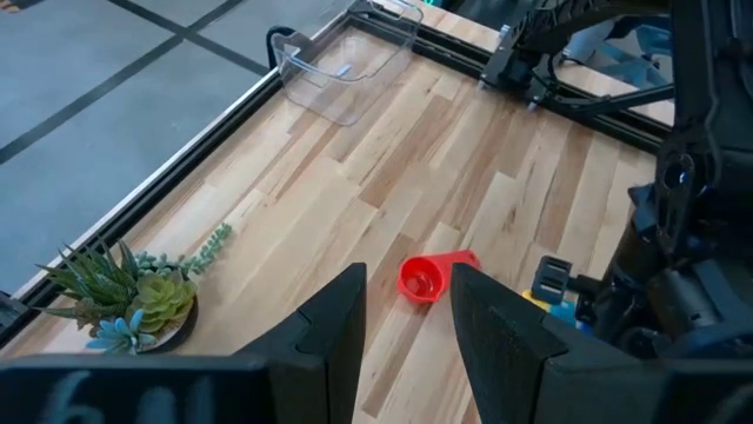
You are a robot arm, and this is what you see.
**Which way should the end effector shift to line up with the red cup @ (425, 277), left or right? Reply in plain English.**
The lateral correction needed for the red cup @ (425, 277) is to the right.

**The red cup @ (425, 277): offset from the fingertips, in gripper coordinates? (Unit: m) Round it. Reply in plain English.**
In the gripper's frame, the offset from the fingertips to the red cup @ (425, 277) is 0.05 m to the right, 0.20 m down and 0.36 m forward.

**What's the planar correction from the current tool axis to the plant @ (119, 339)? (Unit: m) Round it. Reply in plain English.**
The alignment correction needed for the plant @ (119, 339) in the gripper's own frame is 0.26 m to the left and 0.18 m down.

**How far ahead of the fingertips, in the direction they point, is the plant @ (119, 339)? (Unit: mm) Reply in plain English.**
The fingertips would come level with the plant @ (119, 339) after a forward move of 199 mm.

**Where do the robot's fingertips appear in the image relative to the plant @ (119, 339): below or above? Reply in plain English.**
The robot's fingertips appear above the plant @ (119, 339) in the image.

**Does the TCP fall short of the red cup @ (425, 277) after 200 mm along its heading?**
Yes

